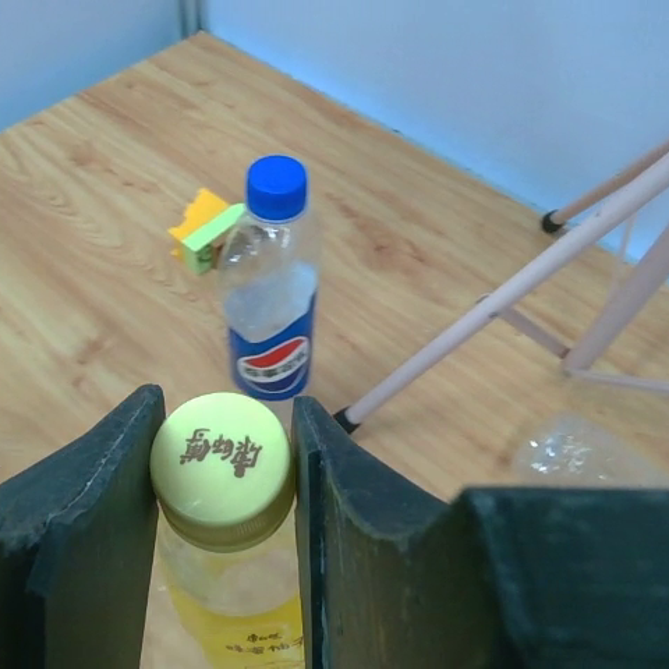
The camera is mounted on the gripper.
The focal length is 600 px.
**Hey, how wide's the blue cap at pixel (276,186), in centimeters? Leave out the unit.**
3.0

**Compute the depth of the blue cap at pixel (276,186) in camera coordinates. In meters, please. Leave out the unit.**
0.283

